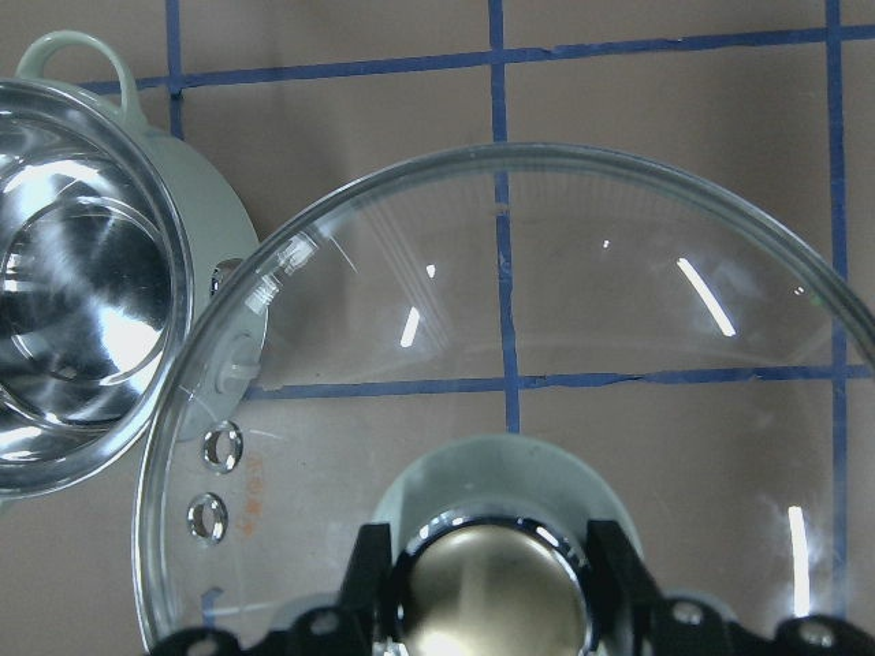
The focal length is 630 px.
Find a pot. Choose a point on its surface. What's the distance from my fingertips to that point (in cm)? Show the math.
Where the fingertips would meet: at (488, 561), depth ≈ 16.0 cm
Pot: at (123, 228), depth ≈ 43.7 cm
Forward = object depth - fingertip depth = 43.7 - 16.0 = 27.7 cm
Right of the fingertips ≈ -23.4 cm
Down from the fingertips ≈ -12.6 cm
Distance = sqrt(forward^2 + right^2 + down^2) = sqrt(27.7^2 + (-23.4)^2 + (-12.6)^2) = 38.4 cm
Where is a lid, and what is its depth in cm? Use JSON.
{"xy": [588, 301], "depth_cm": 44.7}
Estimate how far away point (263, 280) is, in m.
0.214
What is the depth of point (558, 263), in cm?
44.0
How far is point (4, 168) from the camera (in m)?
0.415
